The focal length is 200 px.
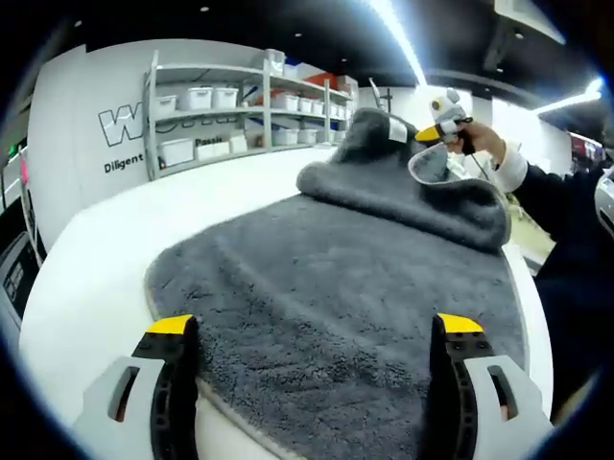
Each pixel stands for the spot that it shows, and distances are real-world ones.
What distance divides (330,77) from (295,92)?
1674 mm

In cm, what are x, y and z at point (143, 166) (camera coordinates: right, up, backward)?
(-200.3, 76.3, -172.0)

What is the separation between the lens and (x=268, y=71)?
2079 millimetres

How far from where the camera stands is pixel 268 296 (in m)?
0.13

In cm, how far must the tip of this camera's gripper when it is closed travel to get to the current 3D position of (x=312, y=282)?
2.2

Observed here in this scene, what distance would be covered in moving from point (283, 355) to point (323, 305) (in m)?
0.04

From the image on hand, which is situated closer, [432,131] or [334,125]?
[432,131]

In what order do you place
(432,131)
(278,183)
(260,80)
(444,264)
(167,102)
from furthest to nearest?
(260,80), (167,102), (278,183), (432,131), (444,264)

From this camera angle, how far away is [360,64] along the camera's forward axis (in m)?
3.53

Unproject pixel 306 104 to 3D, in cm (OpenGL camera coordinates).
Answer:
(-8.1, 214.5, -301.5)

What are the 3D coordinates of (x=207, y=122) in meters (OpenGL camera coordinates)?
(-1.438, 1.500, -2.271)

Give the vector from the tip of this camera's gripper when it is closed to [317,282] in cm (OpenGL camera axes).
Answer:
(0.7, 1.4, -1.7)

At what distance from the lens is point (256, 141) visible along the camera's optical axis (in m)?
3.02

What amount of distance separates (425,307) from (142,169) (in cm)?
274.4

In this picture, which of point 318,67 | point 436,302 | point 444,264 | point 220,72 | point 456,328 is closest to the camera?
point 456,328

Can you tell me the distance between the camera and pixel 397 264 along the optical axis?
15.8cm

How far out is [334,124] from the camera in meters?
4.56

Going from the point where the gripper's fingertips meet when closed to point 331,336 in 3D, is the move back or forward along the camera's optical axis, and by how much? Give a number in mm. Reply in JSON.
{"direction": "back", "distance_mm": 26}

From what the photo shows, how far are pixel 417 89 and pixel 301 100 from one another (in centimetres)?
409.9

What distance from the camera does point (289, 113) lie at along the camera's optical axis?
2755 millimetres

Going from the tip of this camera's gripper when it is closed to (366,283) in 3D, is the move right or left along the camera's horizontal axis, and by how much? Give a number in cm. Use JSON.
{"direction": "right", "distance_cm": 4.2}

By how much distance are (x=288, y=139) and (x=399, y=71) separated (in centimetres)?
374.2

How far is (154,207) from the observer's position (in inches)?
13.59

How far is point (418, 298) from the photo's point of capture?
122 mm

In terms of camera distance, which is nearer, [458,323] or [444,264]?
[458,323]

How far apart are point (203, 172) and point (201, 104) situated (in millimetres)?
1570

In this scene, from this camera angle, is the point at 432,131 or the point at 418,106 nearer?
the point at 432,131
